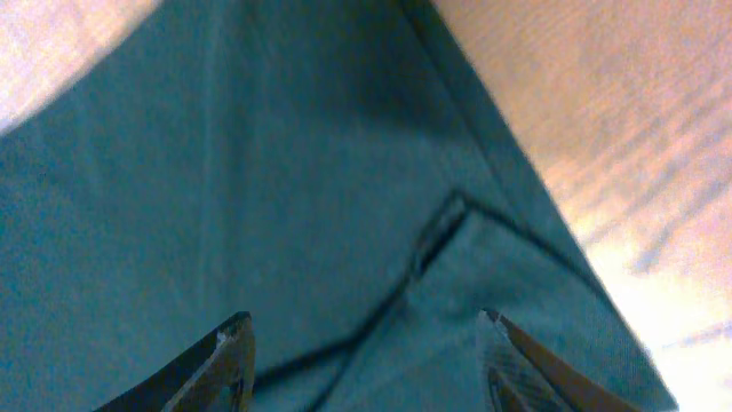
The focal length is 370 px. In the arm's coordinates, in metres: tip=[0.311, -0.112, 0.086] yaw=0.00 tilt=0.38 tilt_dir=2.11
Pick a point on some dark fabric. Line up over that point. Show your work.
Dark fabric: pixel (230, 179)
Going straight down, the gripper lands at: (401, 251)
Offset right in the image ≈ -0.096 m
Offset up in the image ≈ 0.037 m
Image right, in the arm's axes = (cos(yaw), sin(yaw)) = (cos(0.00), sin(0.00)) = (1.000, 0.000)
Image up, in the arm's axes = (-sin(yaw), cos(yaw)) = (0.000, 1.000)
Move = offset right · image right + offset up · image up = -0.096 · (1.000, 0.000) + 0.037 · (0.000, 1.000) = (-0.096, 0.037) m
Goal = tip + move = (0.311, -0.112) + (-0.096, 0.037) = (0.215, -0.075) m
Distance to move = √((-0.096)² + 0.037²) = 0.103 m
Lined up already (within 0.02 m)? 0.103 ≥ 0.02, so no
